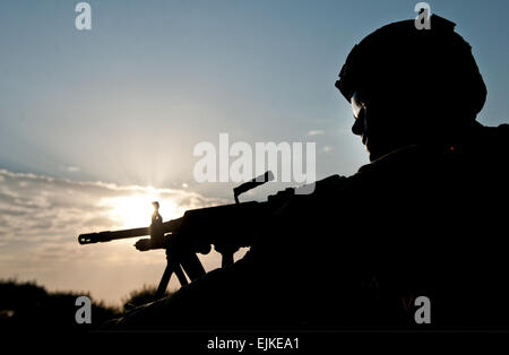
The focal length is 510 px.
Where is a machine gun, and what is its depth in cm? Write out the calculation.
Location: (200, 232)
Opposite edges: (80, 243), (293, 193)
Span in pixels = √((293 - 80)² + (243 - 193)²) = 219 px
Actual span ≈ 54.8 cm
Distance from the camera = focal length × actual span / span in pixels = 510 × 54.8 / 219 = 127.6 cm
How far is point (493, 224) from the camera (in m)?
0.498
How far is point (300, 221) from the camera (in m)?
0.467
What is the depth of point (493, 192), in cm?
49.6
